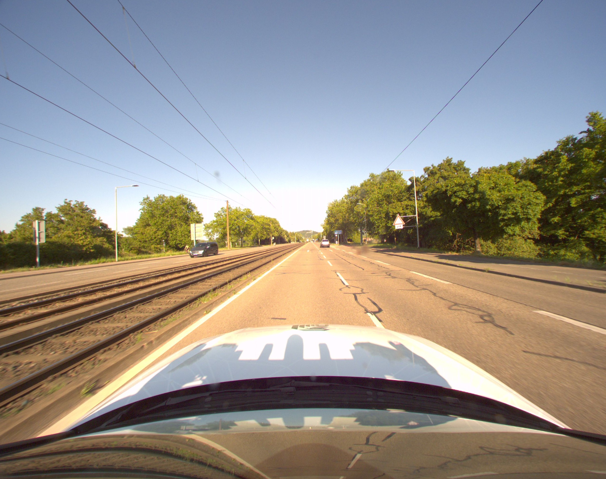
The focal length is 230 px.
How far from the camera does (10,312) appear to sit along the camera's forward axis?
19.3 feet

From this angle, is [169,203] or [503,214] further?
[169,203]

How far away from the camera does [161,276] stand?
38.7 feet

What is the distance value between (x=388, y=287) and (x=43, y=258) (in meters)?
30.9

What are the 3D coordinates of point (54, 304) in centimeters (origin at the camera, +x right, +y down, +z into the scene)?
(-756, 197, 679)

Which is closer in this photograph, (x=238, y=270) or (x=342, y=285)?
(x=342, y=285)

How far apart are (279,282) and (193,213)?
62.4 m

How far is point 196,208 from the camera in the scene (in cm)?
6628

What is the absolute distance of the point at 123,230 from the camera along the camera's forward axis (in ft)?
191

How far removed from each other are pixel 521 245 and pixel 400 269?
62.1 ft

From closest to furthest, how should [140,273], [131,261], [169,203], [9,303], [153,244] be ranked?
1. [9,303]
2. [140,273]
3. [131,261]
4. [153,244]
5. [169,203]

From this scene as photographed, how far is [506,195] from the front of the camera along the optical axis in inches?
514

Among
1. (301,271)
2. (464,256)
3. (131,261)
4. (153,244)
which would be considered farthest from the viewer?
(153,244)

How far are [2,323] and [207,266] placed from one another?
1230cm

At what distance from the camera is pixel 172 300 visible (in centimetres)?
680

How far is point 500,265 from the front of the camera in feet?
34.9

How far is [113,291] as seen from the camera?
8.50 m

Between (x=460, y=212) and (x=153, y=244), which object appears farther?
(x=153, y=244)

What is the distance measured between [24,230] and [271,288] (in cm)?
4188

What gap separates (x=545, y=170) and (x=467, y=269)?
76.2 feet

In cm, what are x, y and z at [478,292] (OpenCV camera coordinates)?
(468, 147, 619)

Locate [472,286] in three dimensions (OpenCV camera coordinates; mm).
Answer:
(5109, 1469, 6994)

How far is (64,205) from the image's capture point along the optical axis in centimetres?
3191
